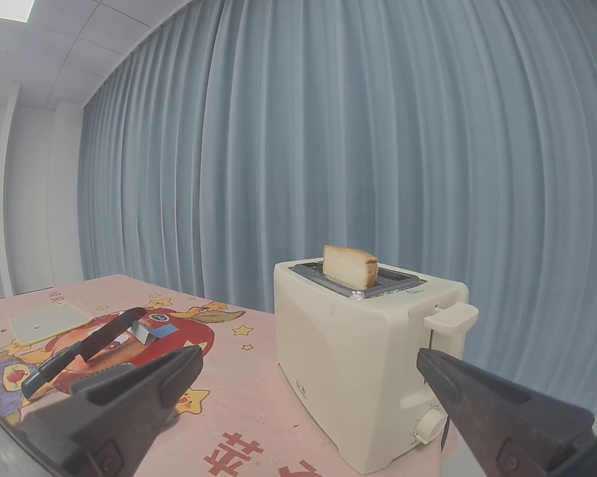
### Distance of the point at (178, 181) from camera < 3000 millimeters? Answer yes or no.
Yes.

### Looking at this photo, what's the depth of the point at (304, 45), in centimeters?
~90.0 centimeters.

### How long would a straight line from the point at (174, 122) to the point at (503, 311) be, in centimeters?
~210.7 centimeters.

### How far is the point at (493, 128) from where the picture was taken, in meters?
~0.622 meters.

